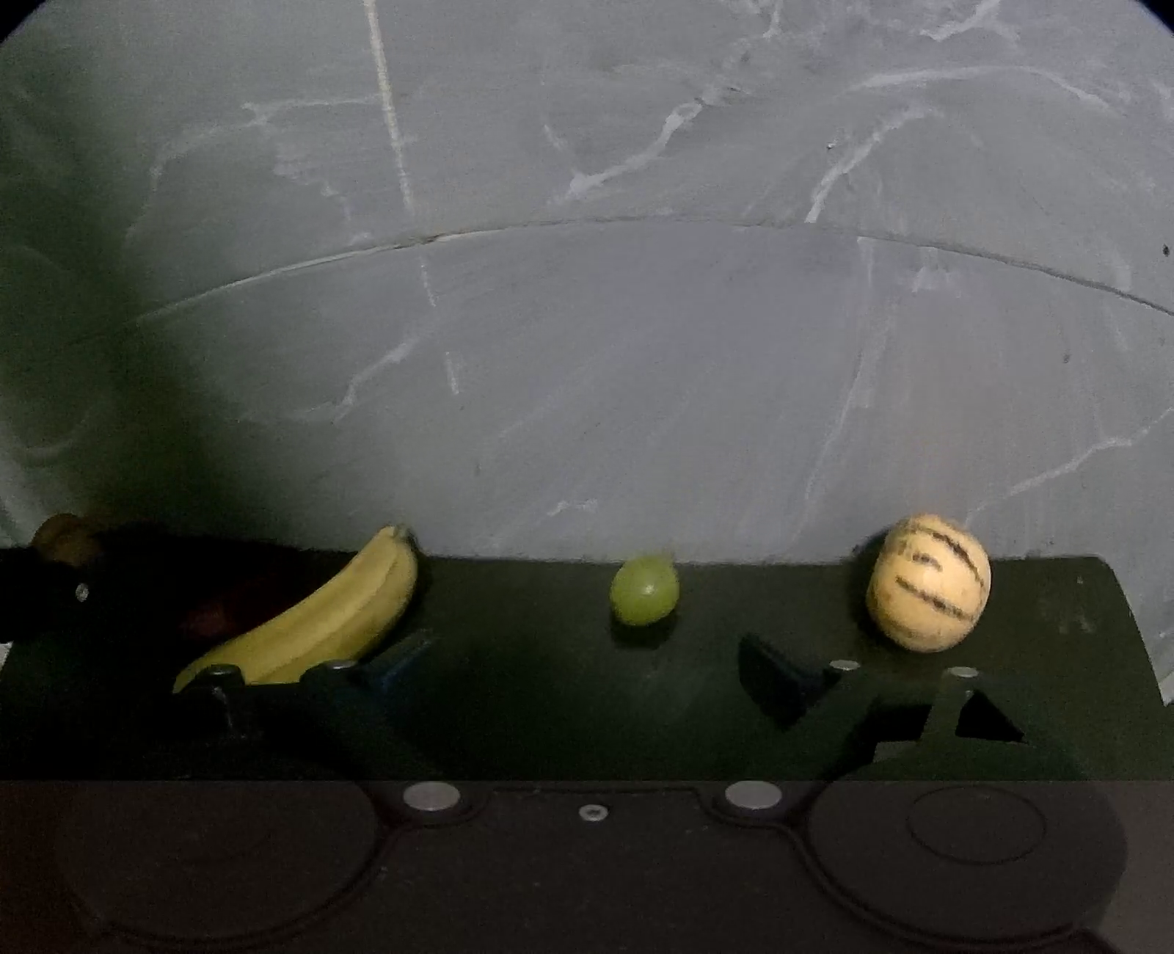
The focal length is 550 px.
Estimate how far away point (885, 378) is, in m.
0.164
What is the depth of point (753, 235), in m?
0.136
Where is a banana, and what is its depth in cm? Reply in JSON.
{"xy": [323, 625], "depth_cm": 18.7}
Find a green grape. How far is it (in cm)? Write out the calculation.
Position in the image: (643, 589)
Opposite edges: (609, 598), (679, 585)
Size in pixels = √((679 − 609)² + (598 − 585)²) = 71 px
Physical size ≈ 2.8 cm
Depth = focal length × physical size ÷ size in pixels = 550 × 2.8 ÷ 71 = 21.7 cm
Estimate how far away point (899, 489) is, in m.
0.201
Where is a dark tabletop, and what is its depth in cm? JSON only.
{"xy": [527, 696], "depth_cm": 19.9}
